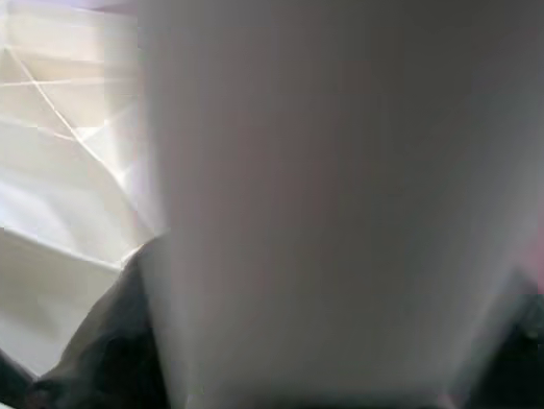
The spot at (x=273, y=114) appears at a camera distance of 4.9 centimeters.
The image puts the spot at (x=91, y=321) at a depth of 6.6 centimeters.
The image puts the spot at (x=88, y=321) at a depth of 6.6 centimeters.
From the lens, the spot at (x=402, y=278) is about 5.7 centimeters away.
The range from the camera to the spot at (x=219, y=98) is 5.0 centimeters.
